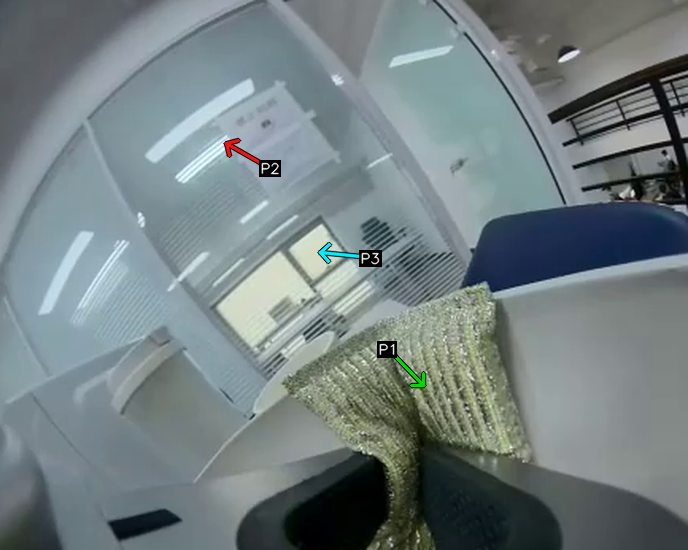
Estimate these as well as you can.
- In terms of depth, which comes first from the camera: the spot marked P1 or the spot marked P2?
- The spot marked P1.
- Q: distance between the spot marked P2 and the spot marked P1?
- 125.0 cm.
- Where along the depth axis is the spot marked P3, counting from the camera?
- 109.3 cm.
